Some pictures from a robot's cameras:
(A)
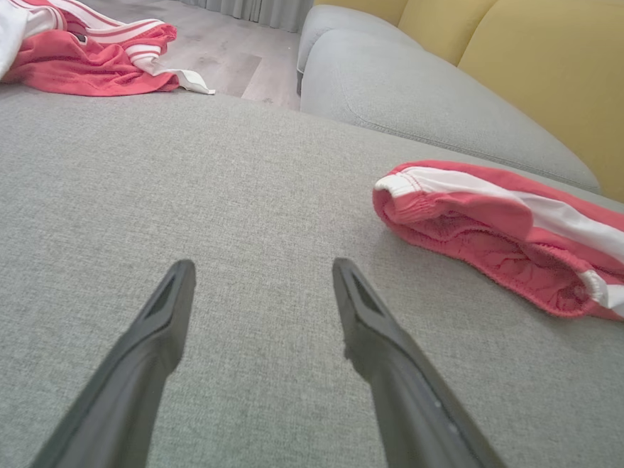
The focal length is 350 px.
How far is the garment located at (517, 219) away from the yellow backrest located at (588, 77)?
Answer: ~95.3 cm
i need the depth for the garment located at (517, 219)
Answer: ~22.3 cm
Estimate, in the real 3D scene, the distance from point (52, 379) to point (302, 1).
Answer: ~387.6 cm
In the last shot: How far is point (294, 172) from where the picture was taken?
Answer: ~28.8 cm
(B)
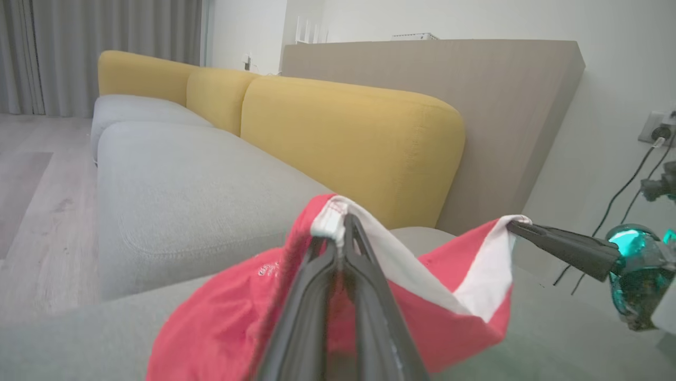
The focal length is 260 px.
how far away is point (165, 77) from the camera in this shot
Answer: ~219.7 cm
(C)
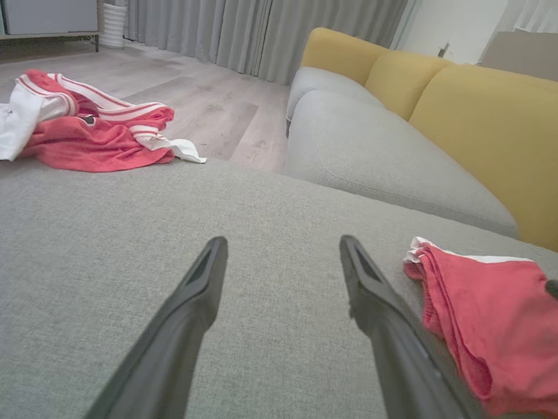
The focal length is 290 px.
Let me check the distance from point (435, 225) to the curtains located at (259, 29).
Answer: ~360.4 cm
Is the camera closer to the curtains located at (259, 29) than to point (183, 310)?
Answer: no
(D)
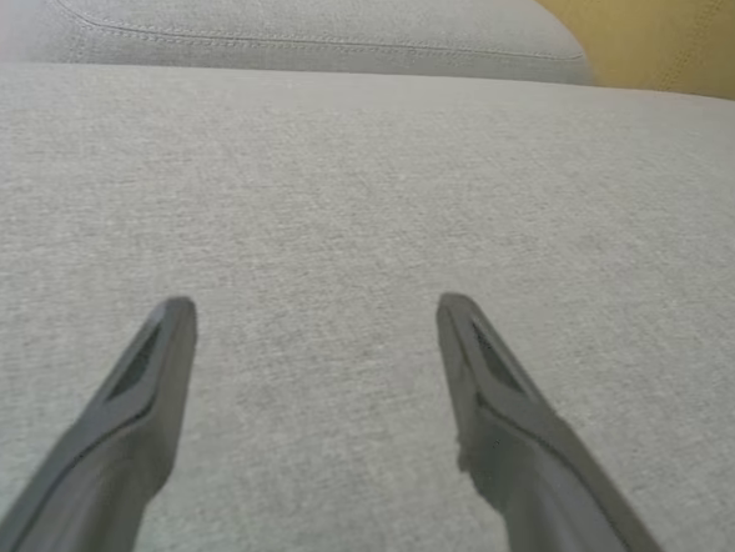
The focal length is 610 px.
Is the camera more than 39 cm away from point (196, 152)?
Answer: no
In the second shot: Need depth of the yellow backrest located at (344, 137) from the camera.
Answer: ~85.2 cm
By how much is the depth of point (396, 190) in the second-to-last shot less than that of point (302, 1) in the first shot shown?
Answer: 265.0 cm
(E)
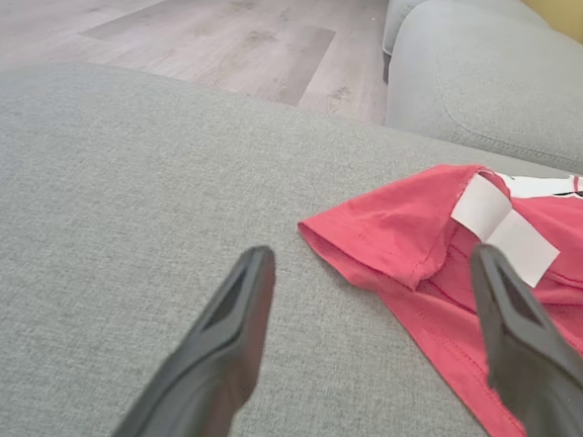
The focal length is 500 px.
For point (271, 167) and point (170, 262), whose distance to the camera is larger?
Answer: point (271, 167)
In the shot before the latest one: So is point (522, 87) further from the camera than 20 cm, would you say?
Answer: yes
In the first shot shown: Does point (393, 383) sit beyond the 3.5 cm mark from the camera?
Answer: yes
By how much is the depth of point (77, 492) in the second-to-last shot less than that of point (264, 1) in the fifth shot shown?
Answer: 255.5 cm
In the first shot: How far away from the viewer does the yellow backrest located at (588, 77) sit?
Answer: ~91.2 cm
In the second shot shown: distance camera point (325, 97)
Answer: ~94.8 cm
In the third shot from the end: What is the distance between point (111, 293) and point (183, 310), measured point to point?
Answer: ~16.9 cm
